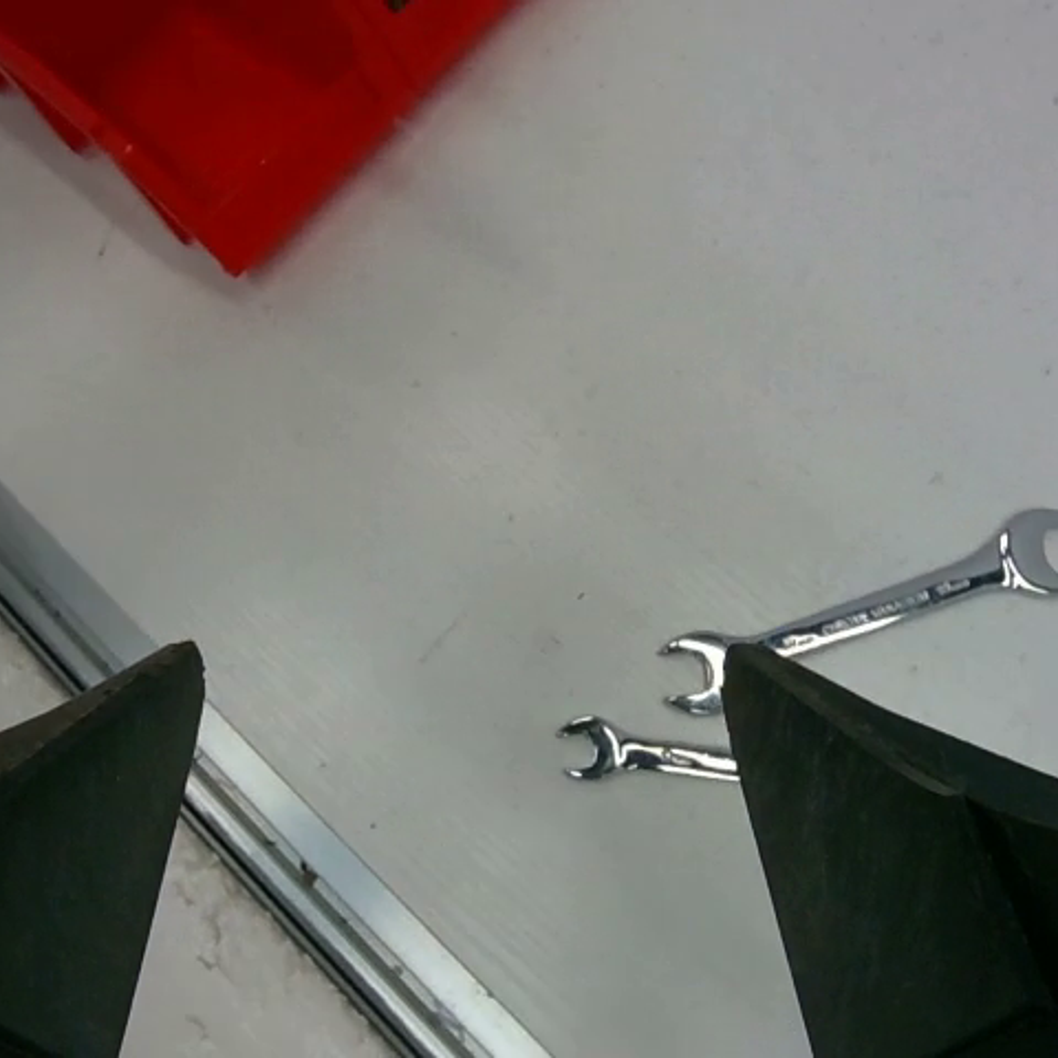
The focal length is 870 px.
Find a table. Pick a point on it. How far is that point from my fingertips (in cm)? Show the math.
Where the fingertips would meet: at (457, 671), depth ≈ 14.9 cm
Table: at (481, 331), depth ≈ 38.8 cm
Forward = object depth − fingertip depth = 38.8 − 14.9 = 23.9 cm
Right of the fingertips ≈ 0.7 cm
Down from the fingertips ≈ -11.4 cm
Total distance = √(forward² + right² + down²) = √(23.9² + 0.7² + (-11.4)²) = 26.5 cm
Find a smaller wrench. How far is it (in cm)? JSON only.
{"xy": [646, 757], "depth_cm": 33.3}
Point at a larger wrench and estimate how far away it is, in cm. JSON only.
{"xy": [878, 602], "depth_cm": 33.4}
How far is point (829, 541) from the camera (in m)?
0.34
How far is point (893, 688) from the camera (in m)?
0.33
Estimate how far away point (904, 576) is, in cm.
33.7
